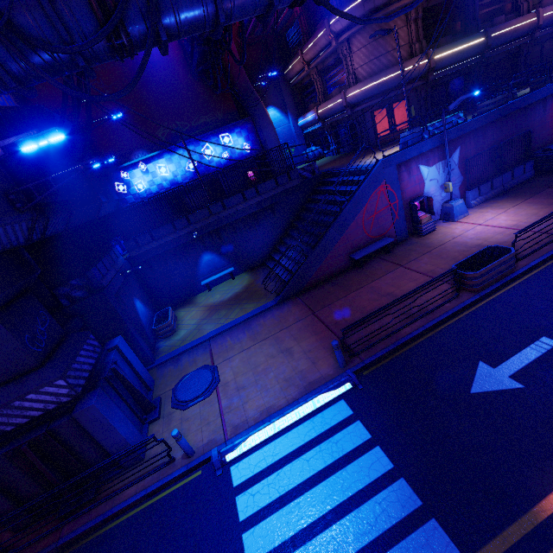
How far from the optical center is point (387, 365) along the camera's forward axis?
8.98 metres

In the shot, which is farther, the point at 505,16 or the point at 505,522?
the point at 505,16

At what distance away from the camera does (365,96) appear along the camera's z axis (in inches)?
805

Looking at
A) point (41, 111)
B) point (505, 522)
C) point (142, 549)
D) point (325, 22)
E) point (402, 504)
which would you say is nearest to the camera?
point (505, 522)

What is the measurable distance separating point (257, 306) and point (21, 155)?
482 inches

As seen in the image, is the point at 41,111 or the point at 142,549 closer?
the point at 142,549

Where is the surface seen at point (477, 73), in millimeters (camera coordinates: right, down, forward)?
(15167, -15363, 20875)

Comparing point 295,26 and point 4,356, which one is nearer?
point 4,356

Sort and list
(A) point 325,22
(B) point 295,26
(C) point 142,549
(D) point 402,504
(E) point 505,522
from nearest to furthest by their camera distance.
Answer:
(E) point 505,522 < (D) point 402,504 < (C) point 142,549 < (A) point 325,22 < (B) point 295,26

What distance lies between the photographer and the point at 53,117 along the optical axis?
50.7 feet

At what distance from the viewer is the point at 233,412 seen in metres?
9.27

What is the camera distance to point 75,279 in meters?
12.3

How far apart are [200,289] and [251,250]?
15.0 feet

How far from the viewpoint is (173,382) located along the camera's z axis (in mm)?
11914

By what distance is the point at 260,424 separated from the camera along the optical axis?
848cm

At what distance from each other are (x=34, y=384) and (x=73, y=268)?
9093 mm

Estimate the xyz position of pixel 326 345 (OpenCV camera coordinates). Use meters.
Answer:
(1.89, 2.62, 10.54)

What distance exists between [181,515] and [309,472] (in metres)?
3.53

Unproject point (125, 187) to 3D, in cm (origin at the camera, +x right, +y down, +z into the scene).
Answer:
(-1192, -700, 2186)

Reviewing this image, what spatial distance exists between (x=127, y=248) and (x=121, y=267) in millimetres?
2387

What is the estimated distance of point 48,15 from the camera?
5.49 metres

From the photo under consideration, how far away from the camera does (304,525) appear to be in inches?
238

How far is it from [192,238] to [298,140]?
19.6m
